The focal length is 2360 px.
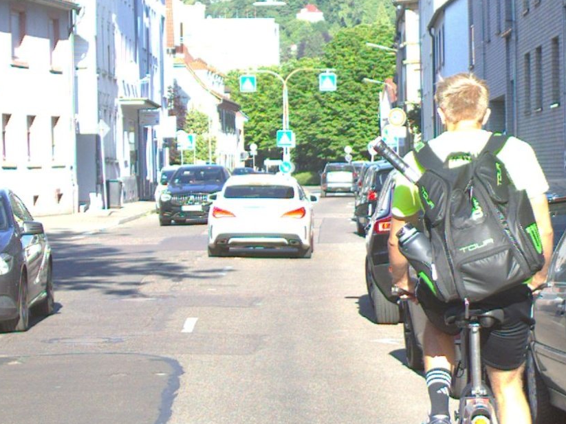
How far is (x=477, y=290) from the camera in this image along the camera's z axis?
7867 mm

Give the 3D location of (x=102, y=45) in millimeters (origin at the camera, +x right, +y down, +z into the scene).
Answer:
(-5970, -5517, 78146)

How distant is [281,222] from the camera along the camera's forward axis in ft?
128

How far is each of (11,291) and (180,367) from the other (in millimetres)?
4601

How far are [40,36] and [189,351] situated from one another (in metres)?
51.6

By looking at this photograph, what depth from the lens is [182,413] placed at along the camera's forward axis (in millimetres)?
14894

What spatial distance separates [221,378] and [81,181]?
187ft

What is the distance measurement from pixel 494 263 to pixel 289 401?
8004 millimetres

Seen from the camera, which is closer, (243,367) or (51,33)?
(243,367)

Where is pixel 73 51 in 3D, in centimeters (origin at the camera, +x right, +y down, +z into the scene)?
(-662, -506, 7464)

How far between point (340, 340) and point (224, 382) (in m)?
4.40

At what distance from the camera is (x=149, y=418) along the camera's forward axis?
14.6m

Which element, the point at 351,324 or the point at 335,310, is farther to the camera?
the point at 335,310

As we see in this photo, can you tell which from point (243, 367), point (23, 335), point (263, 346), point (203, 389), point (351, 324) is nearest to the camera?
point (203, 389)

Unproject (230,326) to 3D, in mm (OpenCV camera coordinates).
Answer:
(-520, 1123, 23249)

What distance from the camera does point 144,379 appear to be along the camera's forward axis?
677 inches

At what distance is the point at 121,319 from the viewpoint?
24.2 m

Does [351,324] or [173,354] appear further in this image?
[351,324]

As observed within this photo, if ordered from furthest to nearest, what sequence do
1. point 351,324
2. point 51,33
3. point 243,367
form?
point 51,33
point 351,324
point 243,367

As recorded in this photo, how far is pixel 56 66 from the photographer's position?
7219 cm

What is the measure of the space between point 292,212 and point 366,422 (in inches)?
970

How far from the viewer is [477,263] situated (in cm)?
779

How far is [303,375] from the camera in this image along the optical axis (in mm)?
17833
